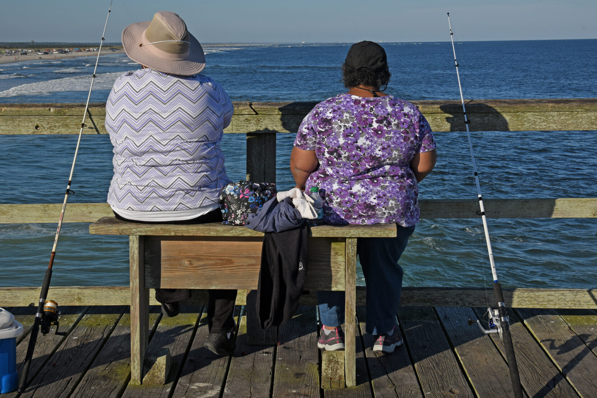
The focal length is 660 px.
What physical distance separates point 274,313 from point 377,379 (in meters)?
0.52

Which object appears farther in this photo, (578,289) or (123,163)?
(578,289)

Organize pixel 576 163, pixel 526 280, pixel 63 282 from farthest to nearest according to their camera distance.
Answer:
pixel 576 163, pixel 526 280, pixel 63 282

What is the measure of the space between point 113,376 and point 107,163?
1047 centimetres

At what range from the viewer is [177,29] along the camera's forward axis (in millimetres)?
2588

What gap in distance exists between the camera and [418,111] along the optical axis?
2.65 metres

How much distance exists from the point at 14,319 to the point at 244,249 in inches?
37.3

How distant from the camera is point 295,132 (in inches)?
122

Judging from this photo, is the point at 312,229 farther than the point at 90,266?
No

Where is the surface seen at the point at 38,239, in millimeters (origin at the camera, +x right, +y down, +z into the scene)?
(-2856, 451, 7119)

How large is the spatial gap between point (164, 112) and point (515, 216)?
1715mm

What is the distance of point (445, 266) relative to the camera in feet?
23.1

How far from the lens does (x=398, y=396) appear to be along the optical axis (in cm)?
263

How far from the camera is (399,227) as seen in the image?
2.83 metres

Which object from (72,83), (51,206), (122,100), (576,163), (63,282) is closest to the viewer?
(122,100)

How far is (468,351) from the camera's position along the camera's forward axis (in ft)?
9.94

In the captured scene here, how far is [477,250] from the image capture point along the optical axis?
7.60 meters

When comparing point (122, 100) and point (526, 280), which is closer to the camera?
point (122, 100)

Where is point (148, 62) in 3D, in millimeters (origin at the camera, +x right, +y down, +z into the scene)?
(-596, -544, 2571)

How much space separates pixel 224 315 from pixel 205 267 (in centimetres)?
35

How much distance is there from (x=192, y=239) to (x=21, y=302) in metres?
1.15

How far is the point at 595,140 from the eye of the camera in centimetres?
1788

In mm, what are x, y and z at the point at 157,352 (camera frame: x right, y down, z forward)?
(-630, 685, 2959)
